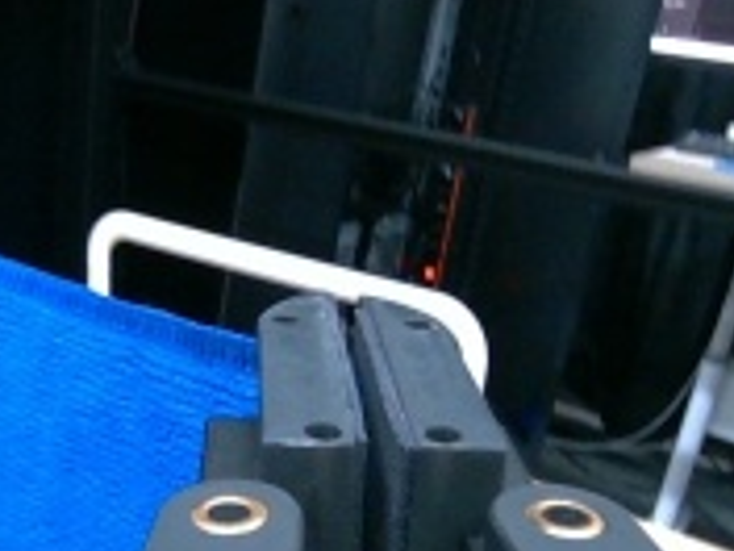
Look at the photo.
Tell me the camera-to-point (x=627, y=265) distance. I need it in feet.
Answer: 6.8 ft
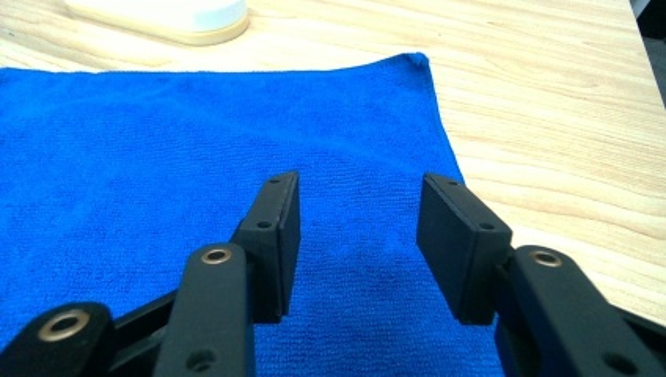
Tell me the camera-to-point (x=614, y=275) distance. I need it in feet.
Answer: 0.5 ft
